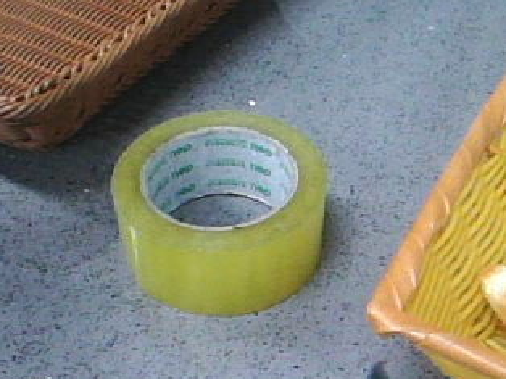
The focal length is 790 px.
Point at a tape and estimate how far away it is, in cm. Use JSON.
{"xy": [218, 271], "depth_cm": 38.1}
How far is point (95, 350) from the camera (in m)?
0.393
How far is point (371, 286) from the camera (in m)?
0.413
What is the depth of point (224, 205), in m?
0.464
